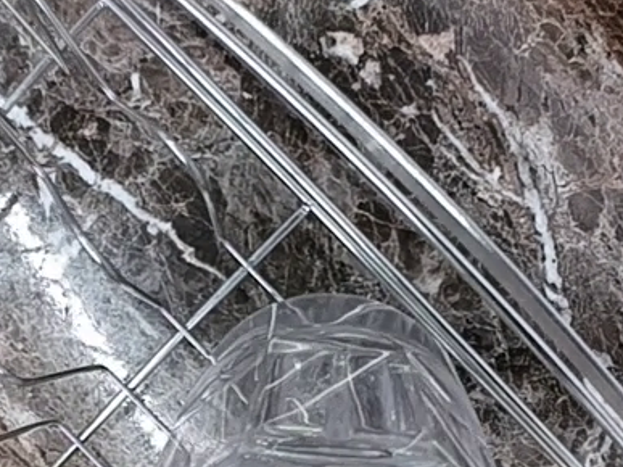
Prompt: What is the depth value of the spot at (546, 363)?
Response: 193 mm.

Prompt: Along the viewing direction, how far away is the spot at (546, 269)?
Response: 194 mm.

Prompt: What's the depth to the spot at (81, 367)?
Response: 203 mm.

